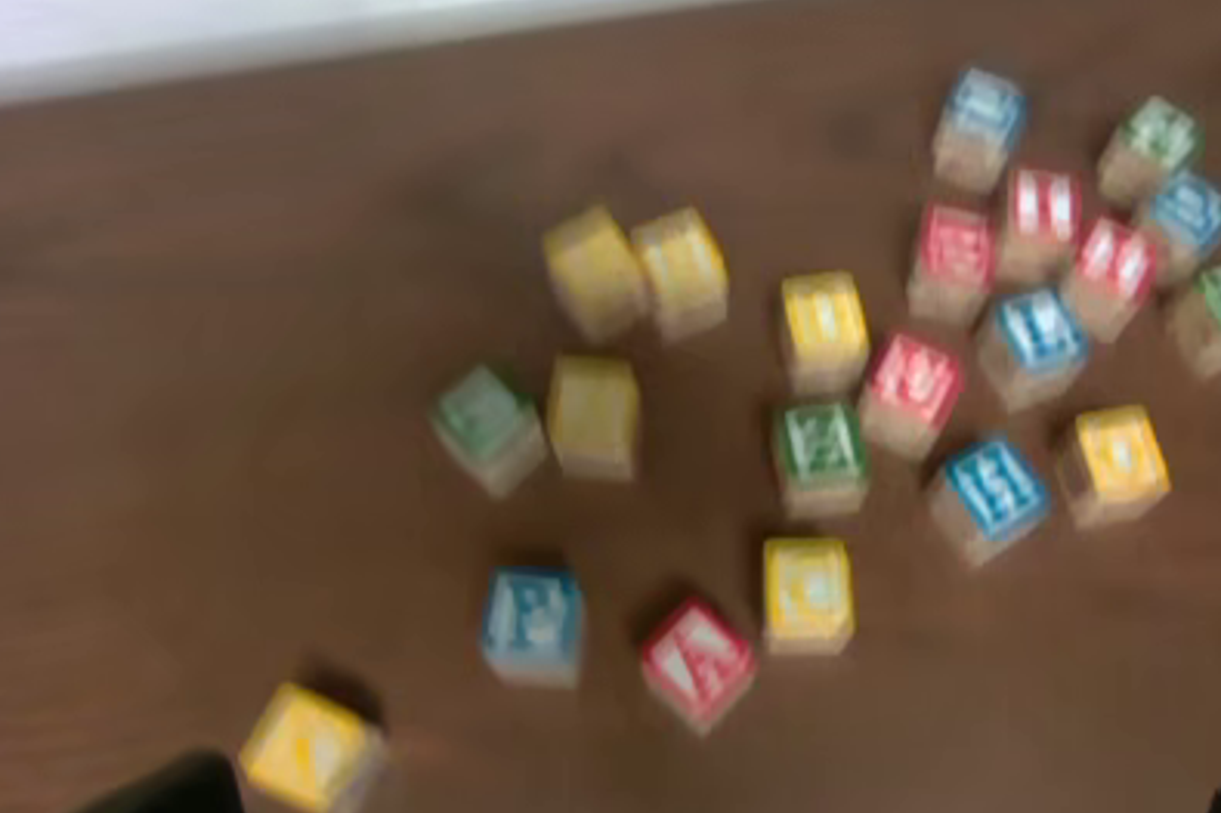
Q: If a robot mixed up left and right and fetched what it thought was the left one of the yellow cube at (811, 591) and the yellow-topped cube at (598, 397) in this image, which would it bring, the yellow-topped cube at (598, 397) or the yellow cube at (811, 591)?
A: The yellow cube.
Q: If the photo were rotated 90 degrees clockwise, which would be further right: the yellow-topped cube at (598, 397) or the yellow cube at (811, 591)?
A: The yellow-topped cube.
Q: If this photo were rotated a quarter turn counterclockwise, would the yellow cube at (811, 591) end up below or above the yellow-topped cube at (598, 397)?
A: Above.
